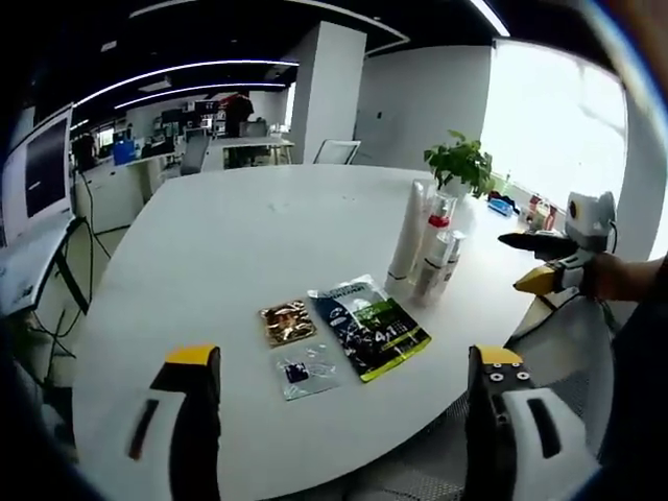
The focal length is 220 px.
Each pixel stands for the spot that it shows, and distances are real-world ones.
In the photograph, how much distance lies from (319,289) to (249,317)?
117 mm

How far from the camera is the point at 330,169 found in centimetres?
111.8

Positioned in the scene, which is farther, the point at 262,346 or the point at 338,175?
the point at 338,175

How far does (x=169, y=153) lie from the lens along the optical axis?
164.4cm

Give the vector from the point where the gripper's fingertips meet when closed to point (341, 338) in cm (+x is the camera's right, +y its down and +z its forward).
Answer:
(0.7, 6.2, 14.0)

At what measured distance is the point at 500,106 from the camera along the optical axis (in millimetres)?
1561

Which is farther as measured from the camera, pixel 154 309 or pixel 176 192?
pixel 176 192

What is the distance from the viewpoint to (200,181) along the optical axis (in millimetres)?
784

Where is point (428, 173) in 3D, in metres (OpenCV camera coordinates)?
(0.709, -0.604, 1.562)

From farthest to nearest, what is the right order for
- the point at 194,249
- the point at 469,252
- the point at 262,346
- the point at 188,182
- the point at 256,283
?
the point at 188,182 → the point at 469,252 → the point at 194,249 → the point at 256,283 → the point at 262,346

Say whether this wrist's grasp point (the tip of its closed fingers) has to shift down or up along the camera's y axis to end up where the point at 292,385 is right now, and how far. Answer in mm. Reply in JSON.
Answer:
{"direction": "down", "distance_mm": 96}

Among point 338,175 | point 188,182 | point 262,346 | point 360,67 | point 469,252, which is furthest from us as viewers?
point 360,67

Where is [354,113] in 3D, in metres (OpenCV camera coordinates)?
(0.229, -1.983, 2.742)

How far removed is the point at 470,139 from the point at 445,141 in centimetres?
36.2

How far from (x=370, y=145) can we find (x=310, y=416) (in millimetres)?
3800

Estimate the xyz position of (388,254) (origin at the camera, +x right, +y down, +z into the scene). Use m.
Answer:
(0.105, 0.008, 0.454)

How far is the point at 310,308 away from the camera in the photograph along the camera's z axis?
30.5 cm

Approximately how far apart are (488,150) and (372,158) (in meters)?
1.972

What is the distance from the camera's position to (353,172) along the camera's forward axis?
111.3cm

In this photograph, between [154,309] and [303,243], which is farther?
[303,243]

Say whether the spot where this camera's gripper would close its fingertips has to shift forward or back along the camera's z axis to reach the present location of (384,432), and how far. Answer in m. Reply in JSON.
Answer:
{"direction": "forward", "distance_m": 0.039}

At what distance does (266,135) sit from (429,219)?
3.735 meters

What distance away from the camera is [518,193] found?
5.591 ft

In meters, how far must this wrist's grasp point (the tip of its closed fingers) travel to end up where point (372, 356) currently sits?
0.151

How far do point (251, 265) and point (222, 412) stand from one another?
0.256m

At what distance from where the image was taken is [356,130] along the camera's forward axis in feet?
11.630

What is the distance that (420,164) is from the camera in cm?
273.6
